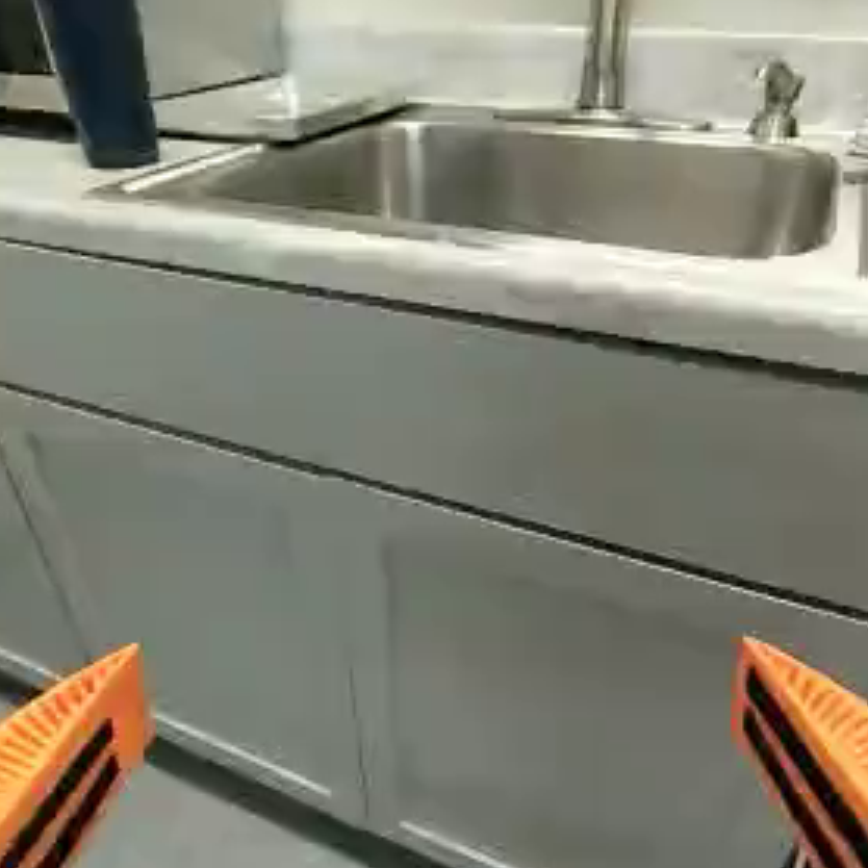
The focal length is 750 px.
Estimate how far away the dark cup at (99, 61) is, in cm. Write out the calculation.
Actual size ~ 7.3 cm
Edge pixels: (59, 68), (142, 54)
Size in the image = sqrt((142 - 59)**2 + (68 - 54)**2) = 84 px
Depth = focal length * actual size / size in the image = 750 * 7.3 / 84 = 65.2 cm
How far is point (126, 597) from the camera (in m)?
0.898
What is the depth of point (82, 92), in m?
0.656
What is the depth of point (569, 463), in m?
0.526
